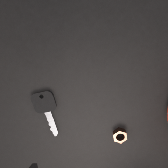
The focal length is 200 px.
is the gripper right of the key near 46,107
yes
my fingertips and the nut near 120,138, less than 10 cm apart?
yes
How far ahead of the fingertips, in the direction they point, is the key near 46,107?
6.4 cm
